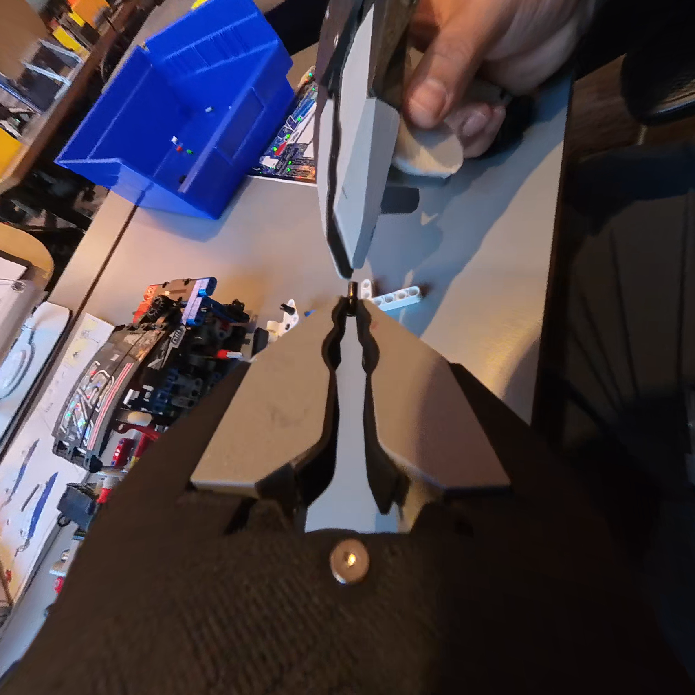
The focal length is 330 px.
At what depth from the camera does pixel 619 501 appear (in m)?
0.21

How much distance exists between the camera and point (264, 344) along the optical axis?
0.780ft

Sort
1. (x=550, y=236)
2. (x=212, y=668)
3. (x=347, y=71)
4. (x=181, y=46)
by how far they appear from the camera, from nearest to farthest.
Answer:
(x=212, y=668)
(x=347, y=71)
(x=550, y=236)
(x=181, y=46)

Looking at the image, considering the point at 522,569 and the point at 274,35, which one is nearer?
the point at 522,569

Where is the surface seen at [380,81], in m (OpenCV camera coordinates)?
(0.013, -0.102, 0.120)

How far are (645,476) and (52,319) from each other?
2.404 ft

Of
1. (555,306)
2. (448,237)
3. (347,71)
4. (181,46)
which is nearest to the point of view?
(347,71)

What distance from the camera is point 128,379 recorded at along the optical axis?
21.2 centimetres

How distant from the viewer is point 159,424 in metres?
0.25

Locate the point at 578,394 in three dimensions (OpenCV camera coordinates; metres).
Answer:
(0.157, 0.031, 0.222)

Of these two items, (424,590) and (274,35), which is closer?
(424,590)

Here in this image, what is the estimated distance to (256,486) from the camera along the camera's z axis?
6.6 centimetres

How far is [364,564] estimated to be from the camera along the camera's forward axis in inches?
2.06

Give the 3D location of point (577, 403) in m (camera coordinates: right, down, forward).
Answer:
(0.153, 0.036, 0.217)

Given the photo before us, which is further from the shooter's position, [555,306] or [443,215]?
[555,306]

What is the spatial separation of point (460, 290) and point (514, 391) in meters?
0.07

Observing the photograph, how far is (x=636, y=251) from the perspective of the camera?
0.23m

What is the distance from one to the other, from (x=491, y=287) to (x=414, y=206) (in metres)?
0.07

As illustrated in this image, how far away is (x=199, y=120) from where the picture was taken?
507 mm

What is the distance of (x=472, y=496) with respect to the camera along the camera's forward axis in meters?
0.06

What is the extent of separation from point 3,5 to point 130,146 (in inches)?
63.55

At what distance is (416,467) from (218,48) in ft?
1.72

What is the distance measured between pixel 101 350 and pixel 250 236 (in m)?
0.16
